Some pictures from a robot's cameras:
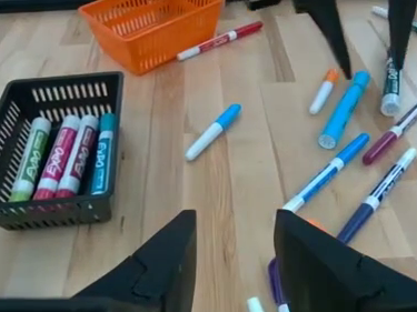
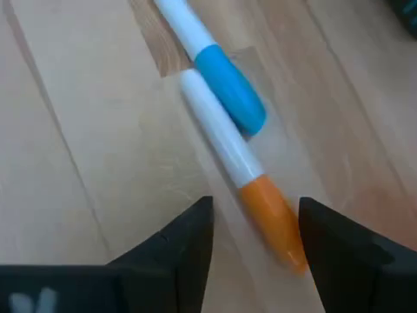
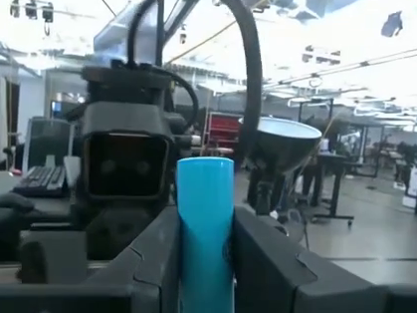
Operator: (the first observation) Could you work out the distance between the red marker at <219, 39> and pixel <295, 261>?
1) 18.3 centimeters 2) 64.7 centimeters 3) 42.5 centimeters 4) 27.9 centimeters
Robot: 3)
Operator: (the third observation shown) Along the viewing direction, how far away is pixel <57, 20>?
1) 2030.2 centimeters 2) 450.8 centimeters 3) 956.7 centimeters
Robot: 2)
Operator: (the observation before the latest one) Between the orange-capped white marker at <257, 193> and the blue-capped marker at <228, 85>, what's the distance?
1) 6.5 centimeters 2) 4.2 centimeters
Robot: 2)
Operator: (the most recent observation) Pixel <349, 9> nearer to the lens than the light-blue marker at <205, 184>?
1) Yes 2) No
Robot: 2)
